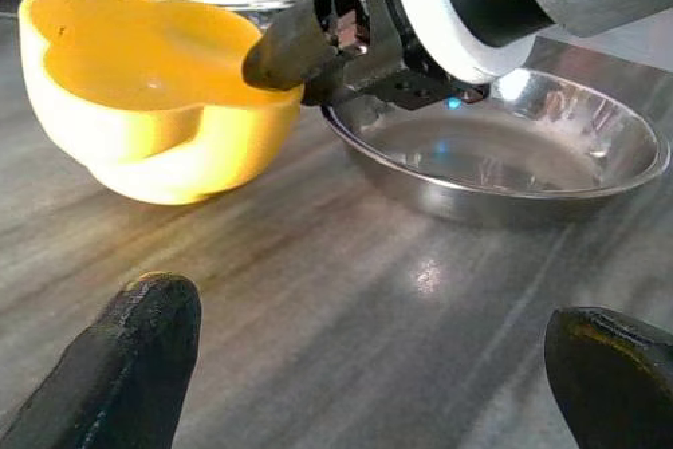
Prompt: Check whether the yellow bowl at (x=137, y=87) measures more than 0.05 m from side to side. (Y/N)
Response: Y

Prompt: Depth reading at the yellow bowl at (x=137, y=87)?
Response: approx. 0.244 m

